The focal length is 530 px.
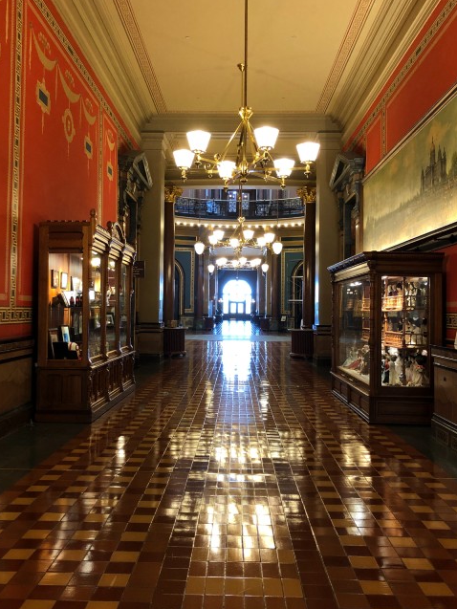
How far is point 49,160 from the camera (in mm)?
6711

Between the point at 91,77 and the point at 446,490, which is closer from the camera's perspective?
the point at 446,490

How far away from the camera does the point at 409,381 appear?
21.3ft

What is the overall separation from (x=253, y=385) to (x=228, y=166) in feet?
12.9

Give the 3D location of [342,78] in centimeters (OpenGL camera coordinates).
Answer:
(225, 445, -1037)

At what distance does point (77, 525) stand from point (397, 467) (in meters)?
2.75

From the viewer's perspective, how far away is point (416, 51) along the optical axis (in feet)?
24.4

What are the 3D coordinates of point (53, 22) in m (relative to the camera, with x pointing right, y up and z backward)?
(-2.28, 3.66, -6.73)

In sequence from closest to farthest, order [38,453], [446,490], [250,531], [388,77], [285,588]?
[285,588] < [250,531] < [446,490] < [38,453] < [388,77]

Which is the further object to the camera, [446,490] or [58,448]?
[58,448]

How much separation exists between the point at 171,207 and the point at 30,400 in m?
10.4

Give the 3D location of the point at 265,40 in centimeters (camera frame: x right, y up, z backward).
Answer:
(62, 449, -890)

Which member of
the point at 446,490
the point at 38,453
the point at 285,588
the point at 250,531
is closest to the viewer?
the point at 285,588

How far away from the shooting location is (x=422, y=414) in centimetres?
638

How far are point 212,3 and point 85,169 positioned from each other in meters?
3.17

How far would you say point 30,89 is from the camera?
6.01m

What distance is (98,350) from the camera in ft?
22.7

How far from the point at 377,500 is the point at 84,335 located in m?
3.97

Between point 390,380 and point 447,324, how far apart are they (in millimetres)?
943

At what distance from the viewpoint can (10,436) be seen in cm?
550

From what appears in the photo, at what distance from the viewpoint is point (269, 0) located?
304 inches

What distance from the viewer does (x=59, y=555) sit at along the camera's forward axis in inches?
113

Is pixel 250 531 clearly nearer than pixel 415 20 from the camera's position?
Yes
